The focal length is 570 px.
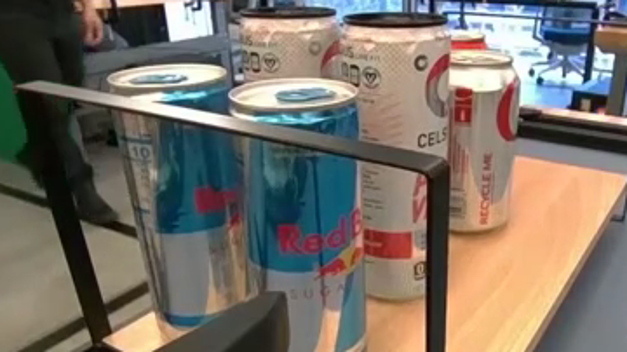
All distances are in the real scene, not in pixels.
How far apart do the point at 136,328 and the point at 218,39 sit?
392.7 centimetres

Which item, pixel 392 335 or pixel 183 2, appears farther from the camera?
pixel 183 2

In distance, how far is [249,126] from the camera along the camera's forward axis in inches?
7.44

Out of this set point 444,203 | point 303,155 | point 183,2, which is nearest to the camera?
point 444,203

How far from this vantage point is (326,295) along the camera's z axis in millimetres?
241

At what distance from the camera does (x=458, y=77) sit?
0.363 meters

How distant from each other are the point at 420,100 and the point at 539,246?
16.4cm

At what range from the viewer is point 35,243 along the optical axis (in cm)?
266.4

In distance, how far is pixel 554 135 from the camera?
2.440ft

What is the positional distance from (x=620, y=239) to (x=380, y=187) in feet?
0.999

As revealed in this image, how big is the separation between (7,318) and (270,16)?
2113mm

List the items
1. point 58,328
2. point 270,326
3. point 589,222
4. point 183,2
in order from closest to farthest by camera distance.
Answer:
point 270,326, point 589,222, point 58,328, point 183,2

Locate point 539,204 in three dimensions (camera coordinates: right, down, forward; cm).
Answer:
(18.4, 2.3, 43.9)

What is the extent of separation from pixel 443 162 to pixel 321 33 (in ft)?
0.596

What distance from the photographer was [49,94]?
25.6 centimetres

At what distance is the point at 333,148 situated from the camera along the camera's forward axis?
165mm

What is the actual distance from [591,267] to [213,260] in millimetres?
315

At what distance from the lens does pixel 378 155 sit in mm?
156

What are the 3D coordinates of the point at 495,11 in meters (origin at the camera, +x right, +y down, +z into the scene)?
(1.233, -1.117, 3.757)

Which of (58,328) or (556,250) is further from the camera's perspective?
(58,328)

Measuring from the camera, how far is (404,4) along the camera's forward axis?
13.943 feet

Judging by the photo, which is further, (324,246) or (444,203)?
(324,246)

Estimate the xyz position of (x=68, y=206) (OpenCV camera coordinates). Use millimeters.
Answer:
(-113, 15, 287)
